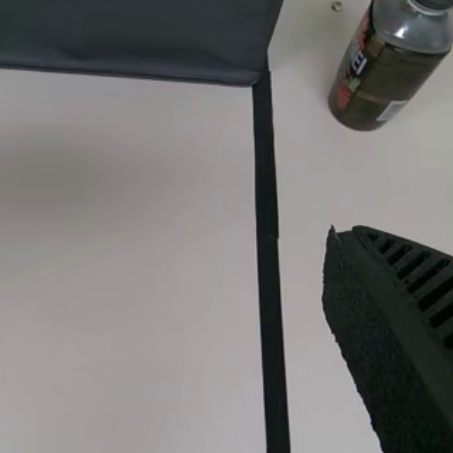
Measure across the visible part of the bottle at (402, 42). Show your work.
Actual size ≈ 7.0 cm
Edges: (360, 21), (440, 61)
Size in pixels = sqrt((440 - 360)^2 + (61 - 21)^2) = 89 px
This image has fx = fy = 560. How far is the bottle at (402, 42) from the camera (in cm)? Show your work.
Depth = focal length * actual size / size in pixels = 560 * 7.0 / 89 = 44.0 cm
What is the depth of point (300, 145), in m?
0.517
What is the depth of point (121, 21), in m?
0.482
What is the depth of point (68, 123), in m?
0.510
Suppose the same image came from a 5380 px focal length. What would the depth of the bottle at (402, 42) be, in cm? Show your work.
Depth = focal length * actual size / size in pixels = 5380 * 7.0 / 89 = 423.1 cm
